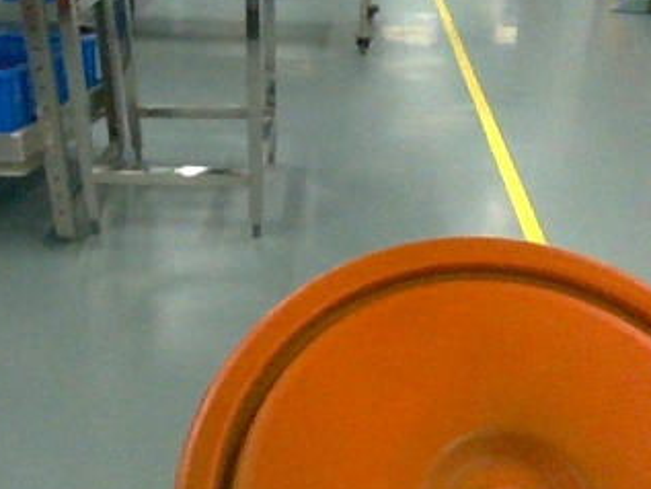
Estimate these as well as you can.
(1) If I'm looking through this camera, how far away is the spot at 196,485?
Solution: 6.6 centimetres.
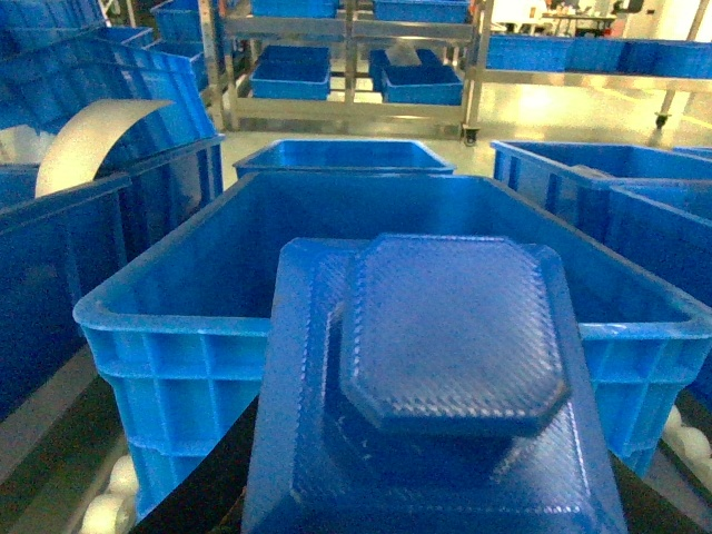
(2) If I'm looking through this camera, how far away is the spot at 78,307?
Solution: 20.7 centimetres.
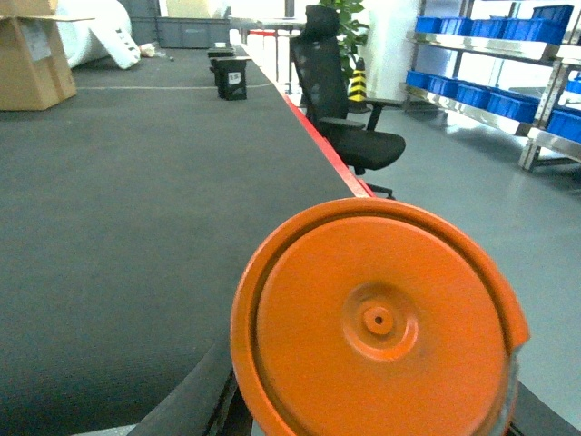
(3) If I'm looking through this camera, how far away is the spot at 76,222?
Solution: 55.6 centimetres.
